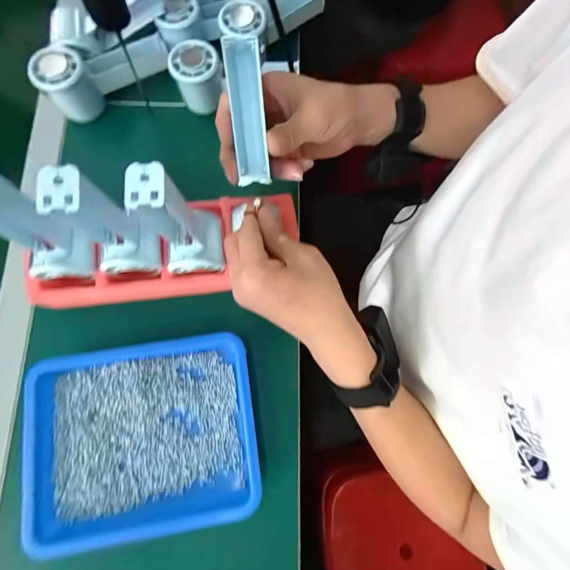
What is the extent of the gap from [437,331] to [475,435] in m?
0.08

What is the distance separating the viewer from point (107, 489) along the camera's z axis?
0.32 metres

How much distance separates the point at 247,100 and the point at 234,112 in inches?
0.60

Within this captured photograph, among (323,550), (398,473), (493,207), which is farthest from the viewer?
(323,550)

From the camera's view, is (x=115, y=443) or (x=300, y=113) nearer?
(x=300, y=113)

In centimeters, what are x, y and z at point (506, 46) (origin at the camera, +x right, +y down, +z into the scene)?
(19.2, -20.7, 26.0)

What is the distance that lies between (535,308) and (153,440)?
35.4cm

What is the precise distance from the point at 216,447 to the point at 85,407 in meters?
0.14

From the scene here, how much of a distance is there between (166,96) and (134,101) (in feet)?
0.14

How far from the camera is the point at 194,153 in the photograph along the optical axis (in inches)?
17.39

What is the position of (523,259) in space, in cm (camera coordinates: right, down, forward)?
(14.5, -1.6, 18.4)

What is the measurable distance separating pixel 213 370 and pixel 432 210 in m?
0.28

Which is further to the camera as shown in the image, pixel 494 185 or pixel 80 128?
pixel 80 128

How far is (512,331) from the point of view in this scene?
0.613ft

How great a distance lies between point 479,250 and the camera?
226 mm

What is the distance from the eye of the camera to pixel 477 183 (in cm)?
24.0

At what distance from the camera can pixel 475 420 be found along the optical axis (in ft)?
0.75

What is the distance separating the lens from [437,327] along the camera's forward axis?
26.9 centimetres

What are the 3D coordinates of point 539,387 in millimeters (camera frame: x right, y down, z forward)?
(142, 57, 170)

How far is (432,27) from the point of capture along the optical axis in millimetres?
704

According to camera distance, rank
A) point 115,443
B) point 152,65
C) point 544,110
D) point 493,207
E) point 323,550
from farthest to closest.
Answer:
point 323,550 → point 152,65 → point 115,443 → point 493,207 → point 544,110

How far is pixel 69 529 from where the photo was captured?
1.007 ft
